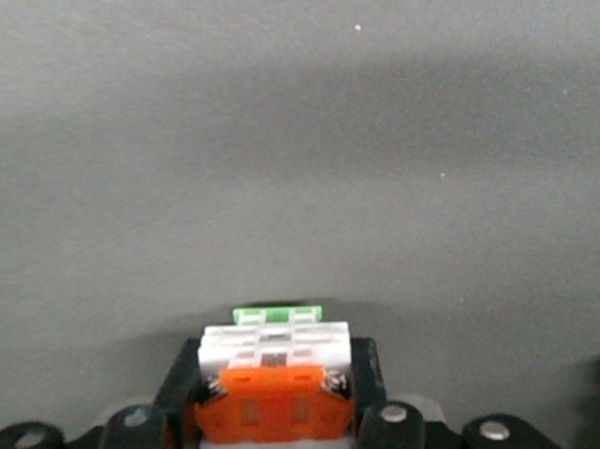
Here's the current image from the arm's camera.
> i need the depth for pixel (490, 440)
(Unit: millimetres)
109 mm, roughly.
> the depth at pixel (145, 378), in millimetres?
It's 173 mm away.
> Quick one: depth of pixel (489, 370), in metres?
Roughly 0.175 m from the viewpoint.
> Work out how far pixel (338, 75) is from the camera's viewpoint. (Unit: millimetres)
The camera is 145 mm from pixel (338, 75).
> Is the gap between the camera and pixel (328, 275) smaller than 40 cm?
Yes
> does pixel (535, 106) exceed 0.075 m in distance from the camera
Yes
